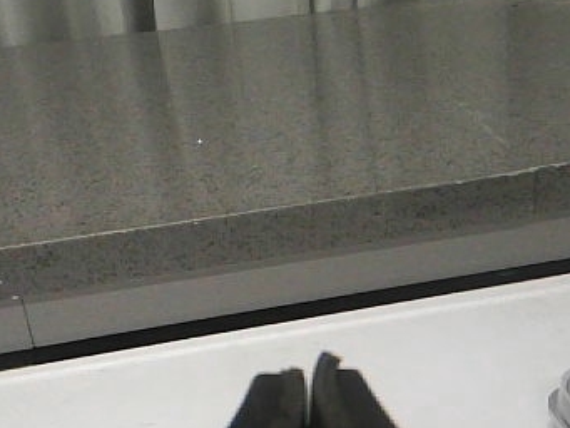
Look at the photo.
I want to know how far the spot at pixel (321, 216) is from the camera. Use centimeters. 57.6 cm
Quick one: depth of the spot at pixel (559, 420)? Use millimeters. 454 mm
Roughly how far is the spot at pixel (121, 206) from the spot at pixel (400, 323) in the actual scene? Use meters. 0.219 m
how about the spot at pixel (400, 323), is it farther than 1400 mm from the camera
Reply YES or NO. NO
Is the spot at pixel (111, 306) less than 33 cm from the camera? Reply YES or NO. NO
